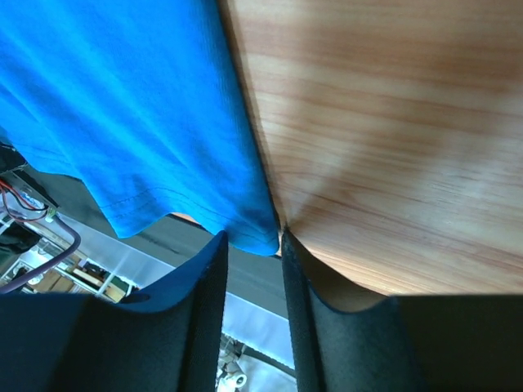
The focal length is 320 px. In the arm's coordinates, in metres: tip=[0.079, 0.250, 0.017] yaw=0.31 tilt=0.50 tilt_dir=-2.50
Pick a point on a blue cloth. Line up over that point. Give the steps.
Blue cloth: at (120, 94)
Going straight down, the gripper lands at: (255, 237)
Offset right in the picture ≈ -0.049 m
Offset up in the picture ≈ 0.067 m
Picture right, in the arm's axes = (cos(yaw), sin(yaw)) = (cos(0.31), sin(0.31)) = (0.952, 0.305)
Picture up, in the arm's axes = (-sin(yaw), cos(yaw)) = (-0.305, 0.952)
Move = offset right × picture right + offset up × picture up = -0.049 × (0.952, 0.305) + 0.067 × (-0.305, 0.952) = (-0.067, 0.049) m
New position = tip + move = (0.079, 0.250) + (-0.067, 0.049) = (0.012, 0.299) m
Distance to move = √((-0.067)² + 0.049²) = 0.083 m
Lined up before the move (within 0.02 m)? 0.083 ≥ 0.02, so no
